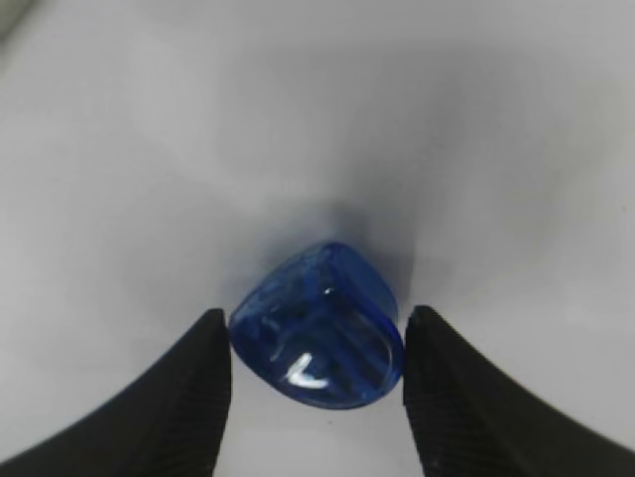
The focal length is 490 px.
point-to-point distance the blue sharpener @ (317, 339)–the point at (587, 383) - 8.6 centimetres
the blue sharpener @ (317, 339) depth from viewpoint - 11.6 centimetres
nearest pick (the point at (587, 383), the point at (435, 394)) - the point at (435, 394)
d(the point at (290, 99), the point at (196, 234)) - 4.1 centimetres
3D distance between the point at (435, 394) and the point at (506, 304) - 4.6 centimetres
